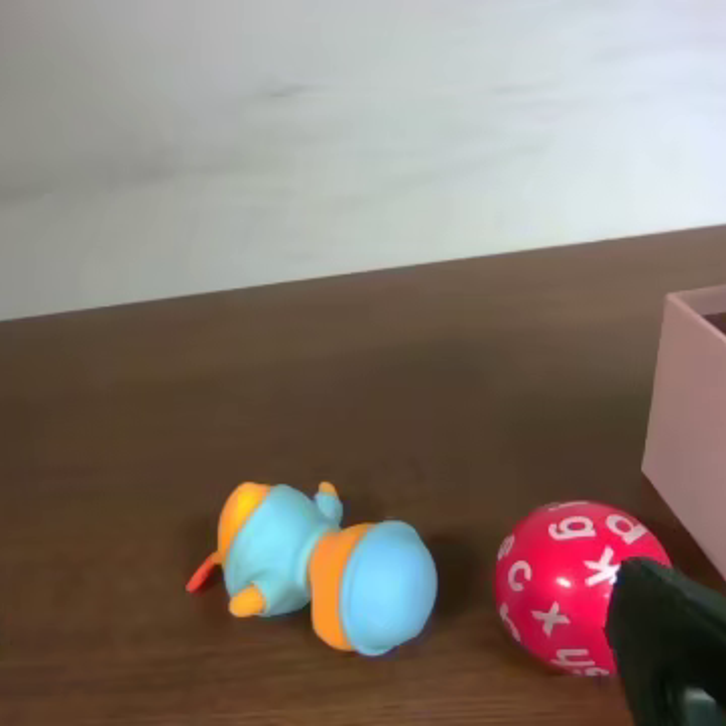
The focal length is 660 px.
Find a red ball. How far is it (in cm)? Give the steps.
Position in the image: (565, 551)
Edge pixels: (533, 655), (610, 506)
Size in pixels = √((610 − 533)² + (655 − 506)²) = 168 px
Real size ≈ 6.3 cm
Distance from the camera = focal length × real size / size in pixels = 660 × 6.3 / 168 = 24.8 cm
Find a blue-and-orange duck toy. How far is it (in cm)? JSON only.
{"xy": [357, 571], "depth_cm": 25.3}
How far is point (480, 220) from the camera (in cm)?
59.5
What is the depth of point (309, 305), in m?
0.572
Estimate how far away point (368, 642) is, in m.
0.250
